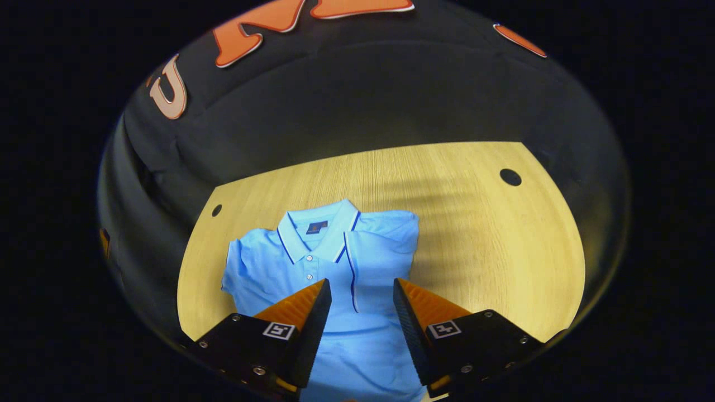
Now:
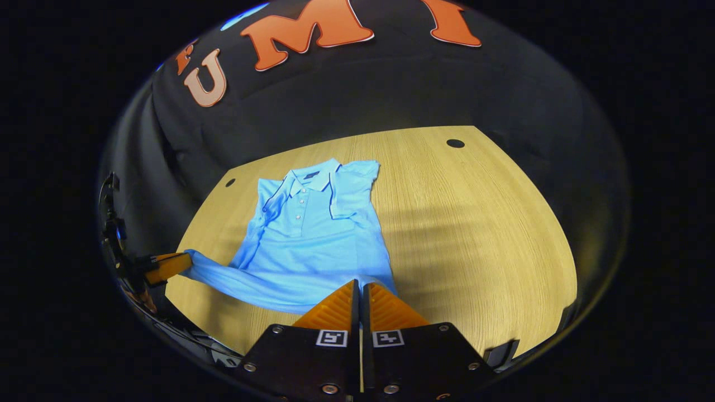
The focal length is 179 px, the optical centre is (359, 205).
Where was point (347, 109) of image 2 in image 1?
[363, 114]
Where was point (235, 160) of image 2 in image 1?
[220, 176]
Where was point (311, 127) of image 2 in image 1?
[310, 139]
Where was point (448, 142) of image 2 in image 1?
[501, 173]
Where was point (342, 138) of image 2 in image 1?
[354, 152]
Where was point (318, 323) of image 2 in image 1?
on the gripper
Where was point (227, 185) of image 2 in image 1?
[213, 214]
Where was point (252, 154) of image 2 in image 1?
[238, 171]
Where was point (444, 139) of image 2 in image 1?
[495, 168]
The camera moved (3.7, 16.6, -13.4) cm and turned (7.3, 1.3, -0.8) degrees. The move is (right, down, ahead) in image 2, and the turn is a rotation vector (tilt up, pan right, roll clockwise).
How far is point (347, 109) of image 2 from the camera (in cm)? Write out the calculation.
Match in image 1: (363, 114)
Lens distortion: too large to triangulate
Depth ≈ 46.2 cm
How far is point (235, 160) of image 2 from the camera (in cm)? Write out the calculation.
Match in image 1: (220, 176)
Lens distortion: too large to triangulate
Depth ≈ 63.7 cm
